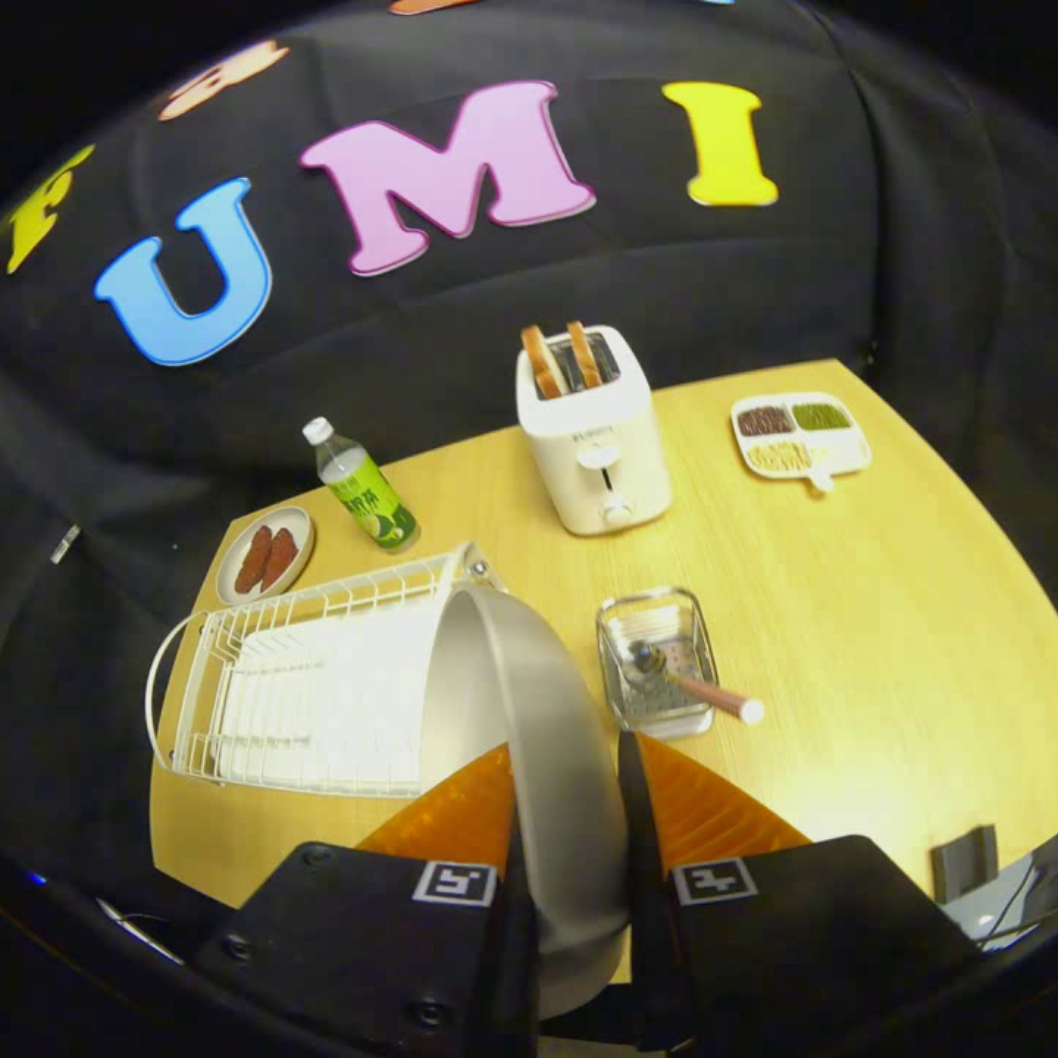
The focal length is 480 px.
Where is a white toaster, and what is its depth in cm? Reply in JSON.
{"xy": [591, 428], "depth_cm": 38.9}
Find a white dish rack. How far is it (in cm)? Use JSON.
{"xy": [303, 681], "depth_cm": 44.5}
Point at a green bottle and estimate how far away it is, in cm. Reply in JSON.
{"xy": [348, 472], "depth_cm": 45.4}
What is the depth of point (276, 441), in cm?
66.5
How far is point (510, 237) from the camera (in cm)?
50.3
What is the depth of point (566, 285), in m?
0.58
